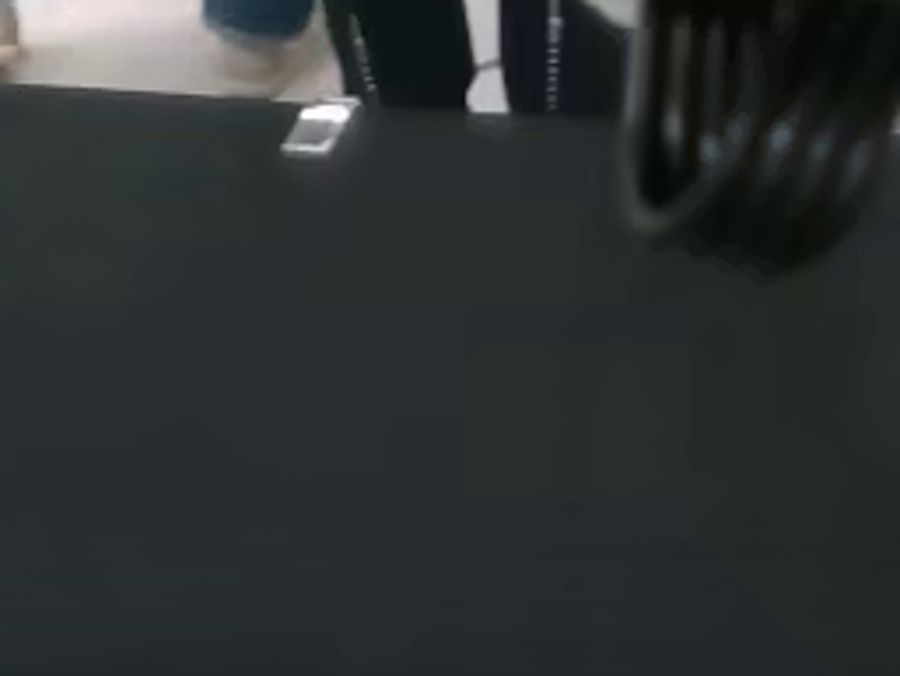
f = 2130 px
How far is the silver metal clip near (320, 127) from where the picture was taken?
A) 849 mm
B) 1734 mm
A)
